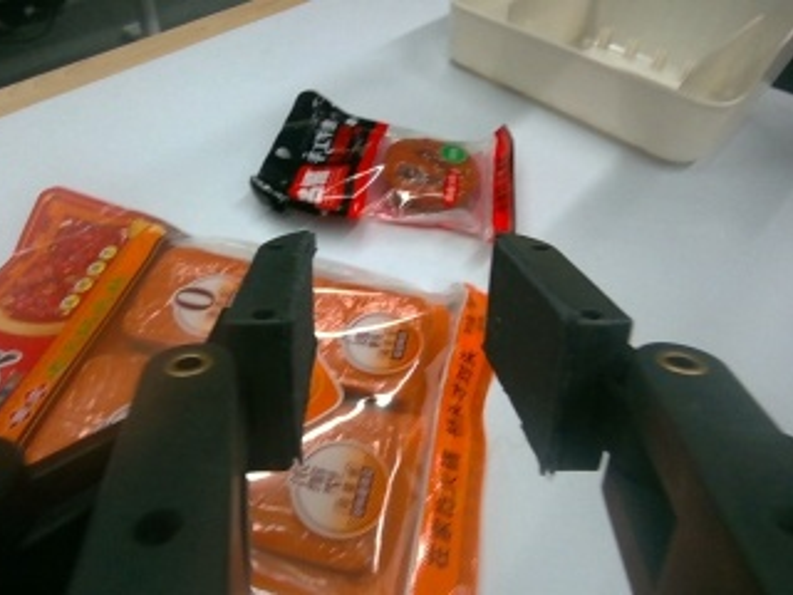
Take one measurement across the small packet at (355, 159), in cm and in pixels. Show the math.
Actual size ≈ 15.1 cm
Edges: (271, 147), (511, 182)
Size in pixels = √((511 - 271)² + (182 - 147)²) = 243 px
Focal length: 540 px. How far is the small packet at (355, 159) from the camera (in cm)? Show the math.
Distance = focal length · actual size / size in pixels = 540 · 15.1 / 243 = 33.6 cm
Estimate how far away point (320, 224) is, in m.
0.316
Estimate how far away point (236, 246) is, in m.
0.288
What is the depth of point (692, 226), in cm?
33.3
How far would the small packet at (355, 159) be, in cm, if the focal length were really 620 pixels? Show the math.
Distance = focal length · actual size / size in pixels = 620 · 15.1 / 243 = 38.5 cm
